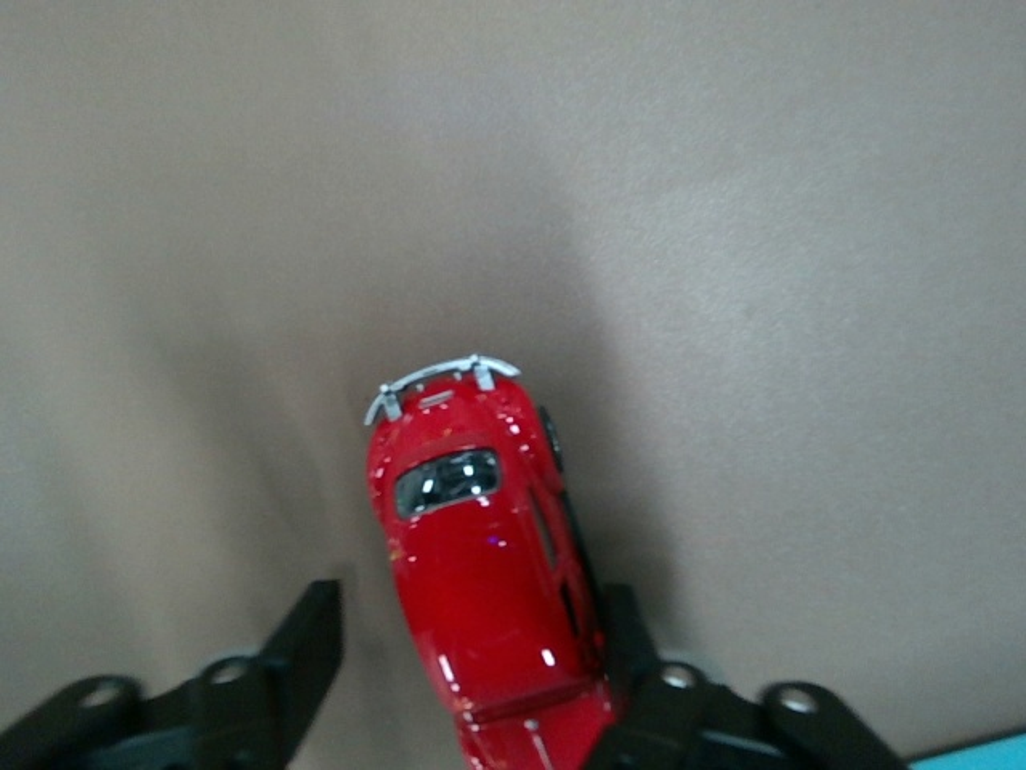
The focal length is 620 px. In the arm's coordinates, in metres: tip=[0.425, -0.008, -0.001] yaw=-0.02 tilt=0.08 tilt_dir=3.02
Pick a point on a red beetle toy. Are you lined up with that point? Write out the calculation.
Red beetle toy: at (481, 563)
Going straight down, the gripper lands at: (476, 613)
Gap right in the image ≈ 0.005 m
Gap up in the image ≈ 0.027 m
Image right, in the arm's axes = (cos(yaw), sin(yaw)) = (cos(-0.02), sin(-0.02)) = (1.000, -0.020)
Image up, in the arm's axes = (-sin(yaw), cos(yaw)) = (0.020, 1.000)
Move = gap right * image right + gap up * image up = 0.005 * (1.000, -0.020) + 0.027 * (0.020, 1.000) = (0.006, 0.027) m
Target = tip + move = (0.425, -0.008) + (0.006, 0.027) = (0.431, 0.019) m
Length of the move = sqrt(0.006^2 + 0.027^2) = 0.028 m
Lined up (within 0.02 m)? 0.028 >= 0.02, so no
